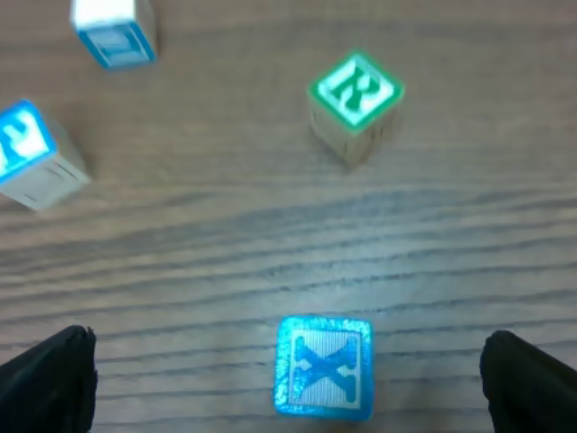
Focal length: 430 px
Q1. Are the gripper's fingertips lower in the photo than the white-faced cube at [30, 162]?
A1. Yes.

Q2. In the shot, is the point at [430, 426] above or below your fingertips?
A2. In the shot, the point at [430, 426] is below the fingertips.

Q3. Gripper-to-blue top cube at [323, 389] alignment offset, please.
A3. Jog 0.01 m to the right and 0.04 m down.

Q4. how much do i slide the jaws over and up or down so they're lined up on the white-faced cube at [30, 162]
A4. About 0.11 m to the left and 0.01 m up.

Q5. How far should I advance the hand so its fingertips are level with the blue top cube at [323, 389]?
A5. Still 0.02 m.

